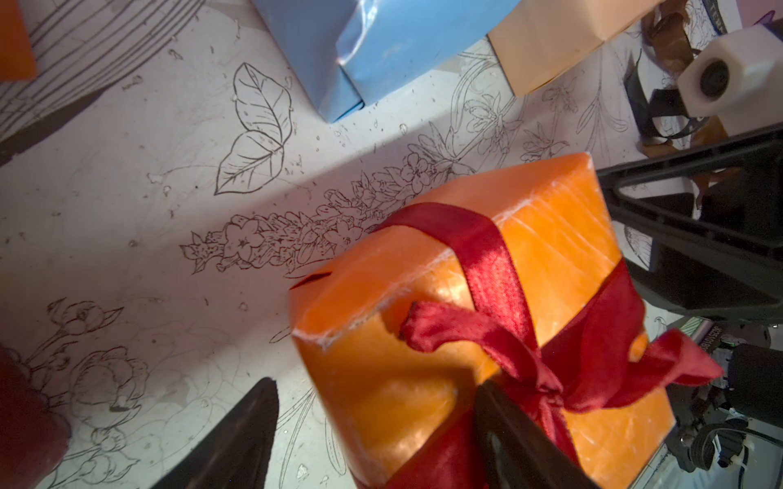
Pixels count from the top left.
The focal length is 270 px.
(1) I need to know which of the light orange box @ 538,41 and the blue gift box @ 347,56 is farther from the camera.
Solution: The light orange box
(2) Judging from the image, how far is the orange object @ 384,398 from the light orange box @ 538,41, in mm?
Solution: 208 mm
